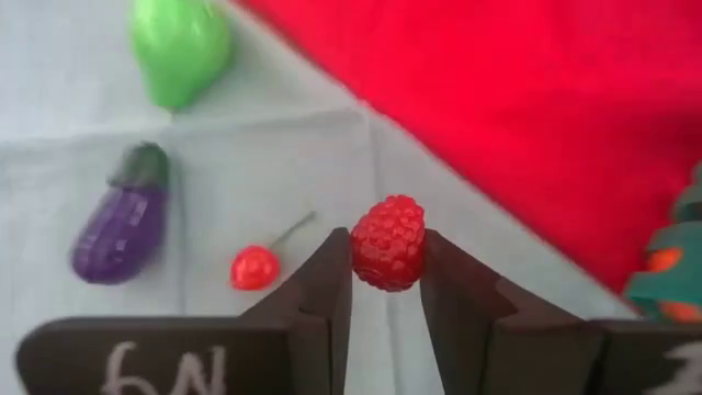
A grasp on the raspberry requires a jaw opening of about 20mm.
Between the cherry and the raspberry, the lens is nearest to the raspberry.
